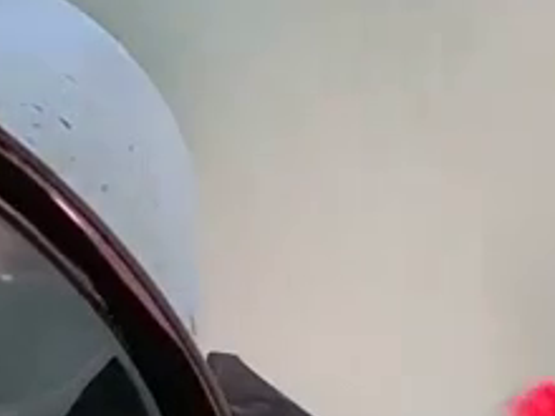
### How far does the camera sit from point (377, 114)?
About 20.5 centimeters

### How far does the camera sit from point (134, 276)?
About 7.5 centimeters

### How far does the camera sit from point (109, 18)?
About 19.1 centimeters

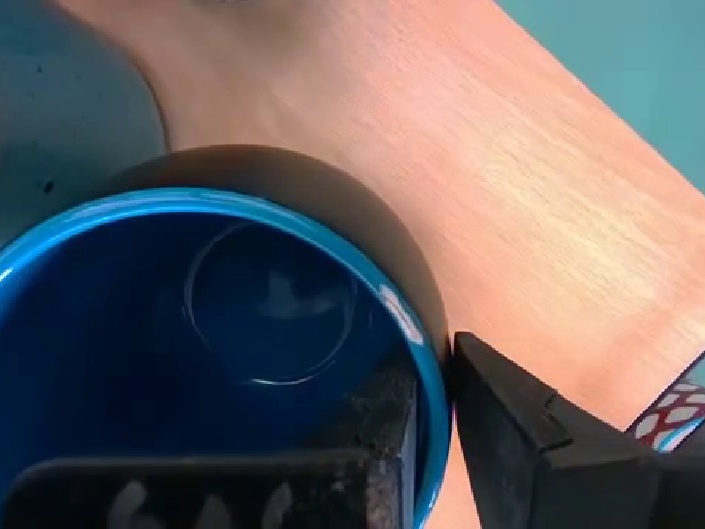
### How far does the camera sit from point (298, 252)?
About 15.4 centimeters

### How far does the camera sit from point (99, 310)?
About 12.8 centimeters

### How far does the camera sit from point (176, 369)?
About 14.7 centimeters

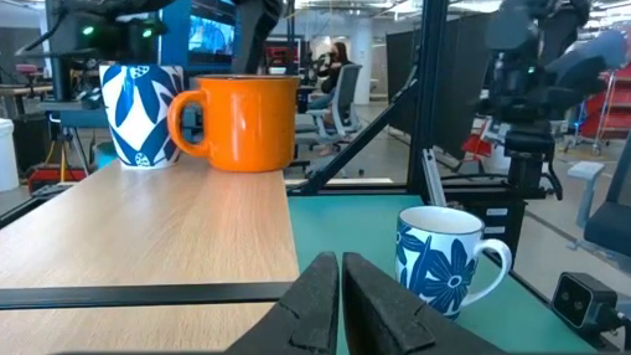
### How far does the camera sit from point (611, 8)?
About 418.6 centimeters

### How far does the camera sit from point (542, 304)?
About 45.1 centimeters

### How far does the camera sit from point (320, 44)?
About 426.6 centimeters

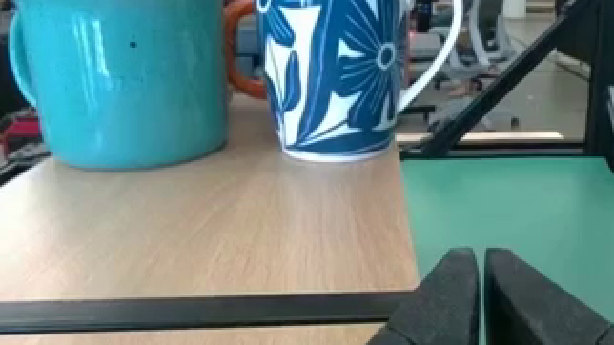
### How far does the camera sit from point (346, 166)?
About 32.9 centimeters

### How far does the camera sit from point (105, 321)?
About 20.0 centimeters

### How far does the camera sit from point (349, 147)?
About 34.1 centimeters

